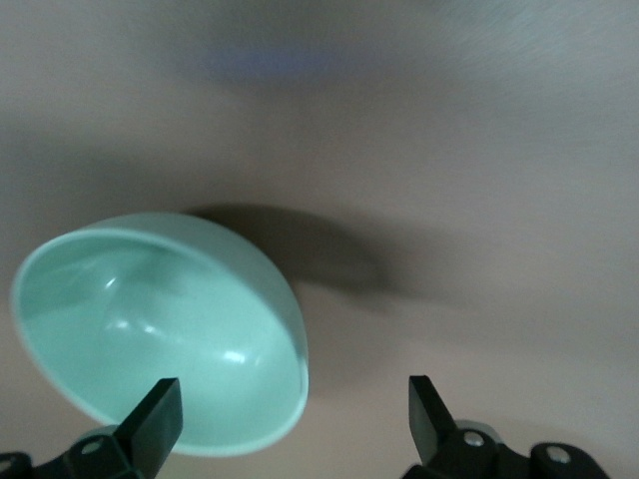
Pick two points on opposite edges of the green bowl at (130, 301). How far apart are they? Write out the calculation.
True span ≈ 13.4 cm
Opposite edges: (20, 269), (307, 380)
Apparent span = √((307 - 20)² + (380 - 269)²) = 308 px
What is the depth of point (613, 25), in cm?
12.9
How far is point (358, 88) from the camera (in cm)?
15.2
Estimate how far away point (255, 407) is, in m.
0.200
